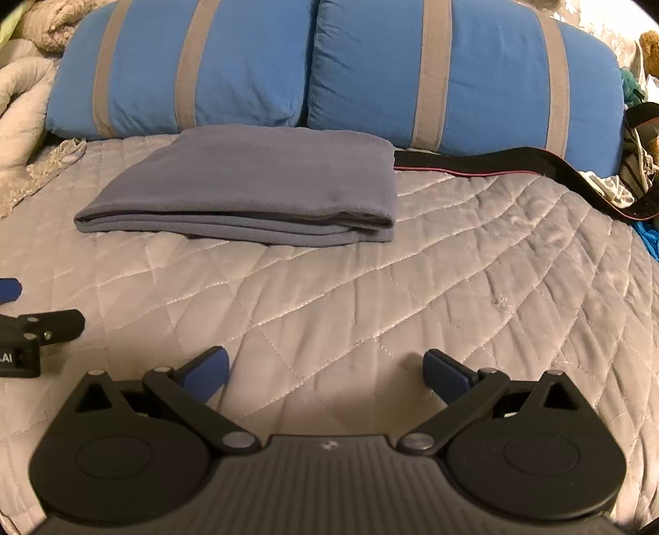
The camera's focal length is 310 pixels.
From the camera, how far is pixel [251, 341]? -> 0.159m.
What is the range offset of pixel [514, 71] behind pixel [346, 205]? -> 0.111m.
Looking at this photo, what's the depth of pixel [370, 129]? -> 0.421m.
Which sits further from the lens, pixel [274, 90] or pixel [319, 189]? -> Pixel [274, 90].
